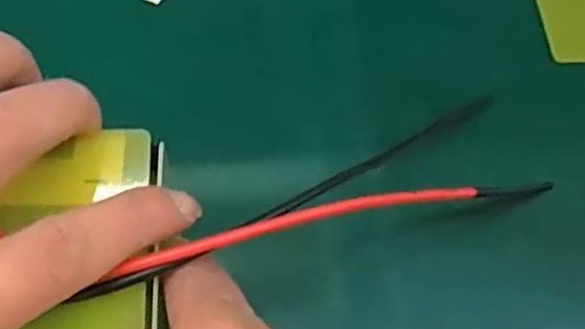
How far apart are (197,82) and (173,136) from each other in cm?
2.9

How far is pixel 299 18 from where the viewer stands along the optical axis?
0.33 meters

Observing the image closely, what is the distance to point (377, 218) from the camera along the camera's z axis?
0.923 feet

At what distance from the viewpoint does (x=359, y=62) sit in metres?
0.32

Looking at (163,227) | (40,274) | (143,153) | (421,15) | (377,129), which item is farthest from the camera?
(421,15)

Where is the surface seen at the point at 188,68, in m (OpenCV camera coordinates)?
(-0.046, -0.043, 0.314)

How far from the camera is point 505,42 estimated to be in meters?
0.33

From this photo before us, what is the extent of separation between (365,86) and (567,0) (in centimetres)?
11.3

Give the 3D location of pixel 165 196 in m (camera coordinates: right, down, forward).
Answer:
(-0.035, 0.009, 0.193)

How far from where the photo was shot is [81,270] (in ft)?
0.56

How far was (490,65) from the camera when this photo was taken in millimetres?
326

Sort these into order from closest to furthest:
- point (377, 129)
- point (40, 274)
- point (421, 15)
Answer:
point (40, 274), point (377, 129), point (421, 15)

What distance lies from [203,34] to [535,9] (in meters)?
0.16

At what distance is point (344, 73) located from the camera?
31.5 cm

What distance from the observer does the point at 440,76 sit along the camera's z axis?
319mm

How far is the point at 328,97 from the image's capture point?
30.9cm

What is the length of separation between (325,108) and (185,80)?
0.207 ft

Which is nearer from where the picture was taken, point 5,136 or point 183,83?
point 5,136

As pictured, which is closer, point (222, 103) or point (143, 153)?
point (143, 153)

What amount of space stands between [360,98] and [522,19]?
0.09 metres

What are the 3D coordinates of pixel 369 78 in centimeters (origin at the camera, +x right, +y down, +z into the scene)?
(3.4, -3.8, 31.5)

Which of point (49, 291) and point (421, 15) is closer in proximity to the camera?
point (49, 291)

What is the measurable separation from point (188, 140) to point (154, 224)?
0.12 meters
